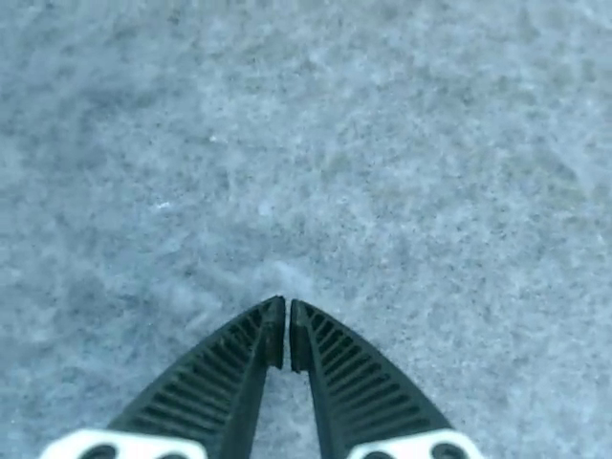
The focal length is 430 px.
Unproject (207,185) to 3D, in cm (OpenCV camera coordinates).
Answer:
(-3.6, -1.5, 14.1)

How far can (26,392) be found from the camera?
13.4 cm

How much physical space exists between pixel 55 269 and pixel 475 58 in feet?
0.503

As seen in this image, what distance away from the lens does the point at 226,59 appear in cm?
14.8

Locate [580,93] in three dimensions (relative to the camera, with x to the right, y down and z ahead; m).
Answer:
(0.085, -0.044, 0.139)

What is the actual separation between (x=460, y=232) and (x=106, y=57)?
0.439 ft

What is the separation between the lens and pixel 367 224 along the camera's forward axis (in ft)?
0.449

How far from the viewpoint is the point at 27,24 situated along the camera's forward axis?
15.4cm

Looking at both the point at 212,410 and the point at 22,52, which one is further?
the point at 22,52

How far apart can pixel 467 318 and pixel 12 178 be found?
15.6 cm

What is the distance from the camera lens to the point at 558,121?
139 mm

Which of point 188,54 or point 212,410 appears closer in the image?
point 212,410

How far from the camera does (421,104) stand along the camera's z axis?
0.142 m

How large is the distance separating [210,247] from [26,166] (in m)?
0.070

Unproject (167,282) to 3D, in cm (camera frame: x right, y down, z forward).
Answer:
(-4.7, 1.7, 13.7)

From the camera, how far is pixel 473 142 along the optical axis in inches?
5.48

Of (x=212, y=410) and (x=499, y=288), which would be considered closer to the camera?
(x=212, y=410)

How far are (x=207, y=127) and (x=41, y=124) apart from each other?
0.190 ft

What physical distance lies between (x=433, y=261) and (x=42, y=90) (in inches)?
5.71

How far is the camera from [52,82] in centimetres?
15.0

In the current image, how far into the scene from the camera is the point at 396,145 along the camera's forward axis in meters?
0.140
